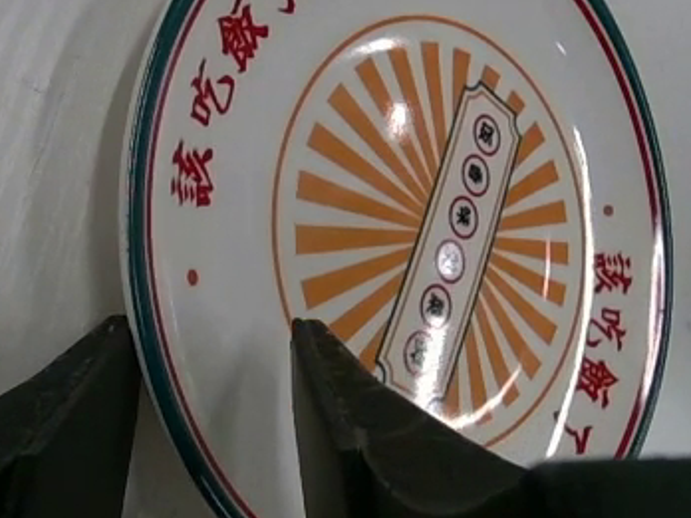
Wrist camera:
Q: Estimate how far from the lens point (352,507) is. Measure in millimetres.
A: Roughly 67 millimetres
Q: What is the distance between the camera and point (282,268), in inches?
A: Roughly 6.4 inches
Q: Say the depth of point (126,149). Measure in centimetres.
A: Roughly 14.1 centimetres
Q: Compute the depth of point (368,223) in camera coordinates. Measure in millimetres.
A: Roughly 178 millimetres
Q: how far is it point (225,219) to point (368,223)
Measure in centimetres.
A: Roughly 3.7 centimetres
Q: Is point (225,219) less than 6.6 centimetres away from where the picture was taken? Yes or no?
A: No
